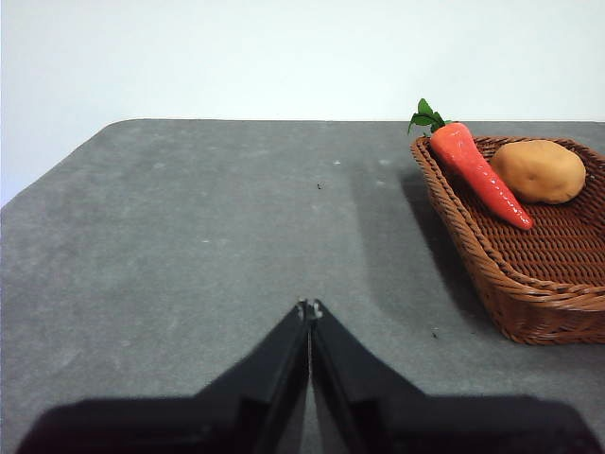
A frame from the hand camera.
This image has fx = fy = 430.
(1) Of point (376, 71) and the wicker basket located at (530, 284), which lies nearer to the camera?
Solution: The wicker basket located at (530, 284)
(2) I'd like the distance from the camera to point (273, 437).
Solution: 7.7 cm
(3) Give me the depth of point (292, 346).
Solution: 9.9 cm
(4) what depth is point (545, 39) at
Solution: 68.5 cm
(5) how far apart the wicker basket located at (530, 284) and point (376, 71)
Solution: 53.9 cm
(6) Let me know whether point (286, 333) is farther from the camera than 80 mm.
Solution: Yes
